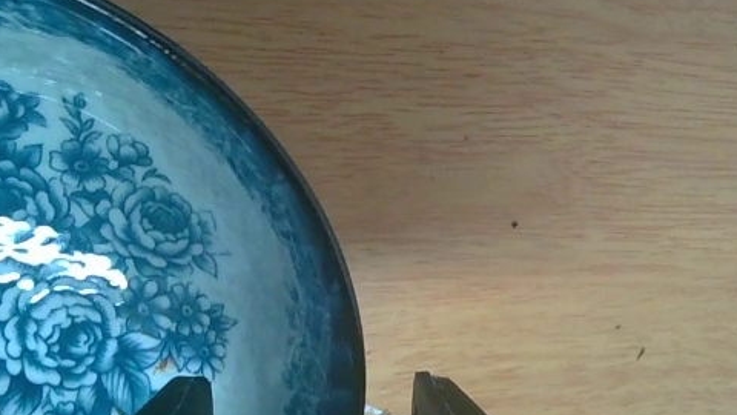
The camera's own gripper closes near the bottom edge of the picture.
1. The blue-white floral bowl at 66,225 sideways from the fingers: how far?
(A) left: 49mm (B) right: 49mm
(A)
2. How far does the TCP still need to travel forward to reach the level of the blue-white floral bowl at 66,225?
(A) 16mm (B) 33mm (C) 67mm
(B)
